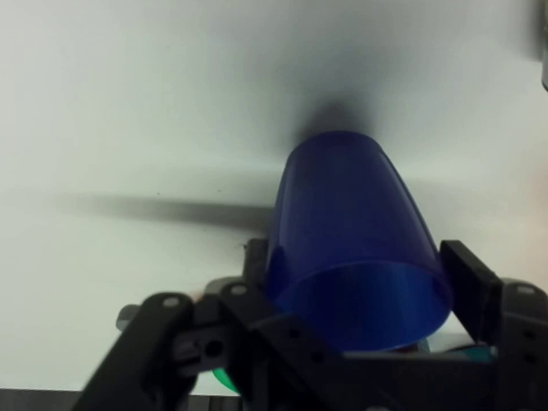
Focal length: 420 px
**Question:** What is the depth value of the blue cup at <345, 200> (centimetres)? Answer in JSON.
**Answer:** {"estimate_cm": 14.9}

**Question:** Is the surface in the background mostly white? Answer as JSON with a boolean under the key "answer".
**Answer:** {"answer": true}

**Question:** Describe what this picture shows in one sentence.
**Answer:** A black robotic gripper holds a dark blue plastic cup over a plain white surface.

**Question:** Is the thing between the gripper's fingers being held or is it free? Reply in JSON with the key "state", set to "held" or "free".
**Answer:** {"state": "held"}

